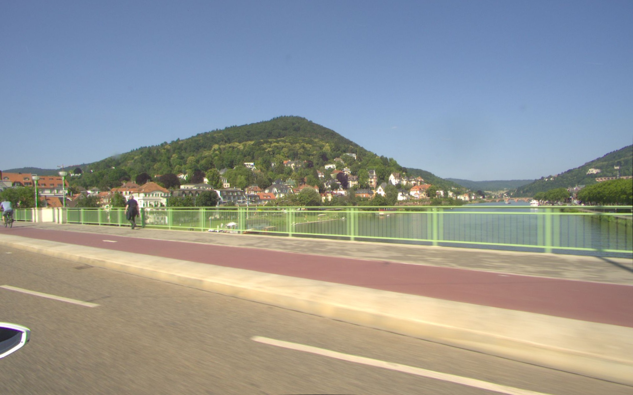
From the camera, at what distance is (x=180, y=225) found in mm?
15199

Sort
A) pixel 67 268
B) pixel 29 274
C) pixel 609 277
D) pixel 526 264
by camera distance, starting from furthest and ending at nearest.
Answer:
1. pixel 67 268
2. pixel 29 274
3. pixel 526 264
4. pixel 609 277

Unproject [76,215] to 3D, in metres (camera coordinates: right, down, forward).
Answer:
(-16.27, 0.78, 21.93)

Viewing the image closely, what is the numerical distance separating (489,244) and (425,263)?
95.4 inches

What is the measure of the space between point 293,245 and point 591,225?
7.04m

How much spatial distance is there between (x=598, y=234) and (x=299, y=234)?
787 cm

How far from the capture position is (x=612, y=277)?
5317 millimetres

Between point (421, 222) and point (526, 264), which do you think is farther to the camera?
point (421, 222)

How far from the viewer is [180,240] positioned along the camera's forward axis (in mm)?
11262

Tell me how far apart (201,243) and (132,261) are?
9.11 ft

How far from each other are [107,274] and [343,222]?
248 inches

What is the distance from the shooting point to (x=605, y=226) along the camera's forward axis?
6.65 metres

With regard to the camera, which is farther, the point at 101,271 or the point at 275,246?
the point at 275,246

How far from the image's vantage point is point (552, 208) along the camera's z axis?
23.8 ft

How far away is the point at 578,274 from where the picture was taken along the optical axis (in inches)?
220

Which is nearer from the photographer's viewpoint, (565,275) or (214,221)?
(565,275)

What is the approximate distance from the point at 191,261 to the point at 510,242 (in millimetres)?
7577

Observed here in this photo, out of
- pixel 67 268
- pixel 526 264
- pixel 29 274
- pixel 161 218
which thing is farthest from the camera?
pixel 161 218

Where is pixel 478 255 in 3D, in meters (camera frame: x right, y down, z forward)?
(3.70, 1.15, 7.39)

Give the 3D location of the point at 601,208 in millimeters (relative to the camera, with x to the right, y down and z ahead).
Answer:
(5977, 100, 6788)

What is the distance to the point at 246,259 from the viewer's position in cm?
757

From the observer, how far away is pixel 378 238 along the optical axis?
9.61 meters

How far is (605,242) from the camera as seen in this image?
6666mm
